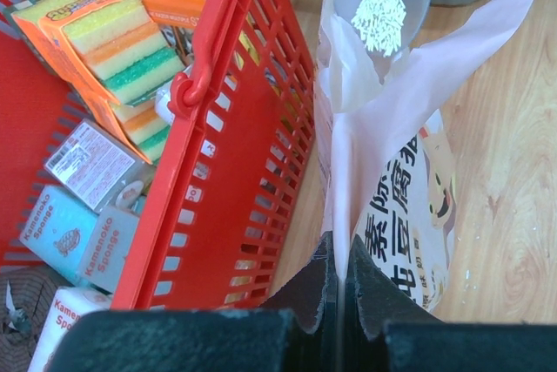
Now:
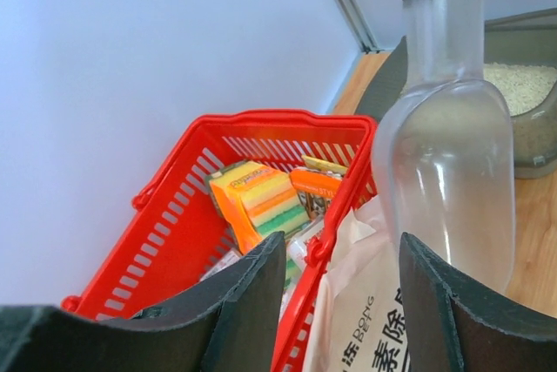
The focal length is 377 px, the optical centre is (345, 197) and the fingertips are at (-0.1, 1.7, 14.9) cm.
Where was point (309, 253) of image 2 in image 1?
[173, 99]
